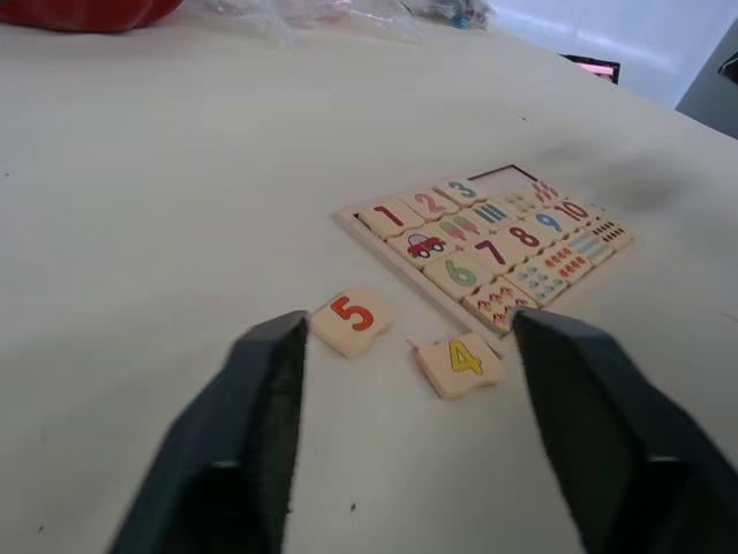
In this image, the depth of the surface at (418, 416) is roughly 183 millimeters.
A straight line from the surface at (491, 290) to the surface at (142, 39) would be 384 millimeters long.
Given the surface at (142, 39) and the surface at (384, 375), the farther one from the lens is the surface at (142, 39).
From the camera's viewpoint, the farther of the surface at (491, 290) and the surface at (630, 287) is the surface at (630, 287).
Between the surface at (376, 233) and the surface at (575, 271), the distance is 128 millimeters.
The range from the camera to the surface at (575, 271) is 282 millimeters.
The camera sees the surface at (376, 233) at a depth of 263 millimeters.
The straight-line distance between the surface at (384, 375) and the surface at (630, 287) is 190 millimeters.
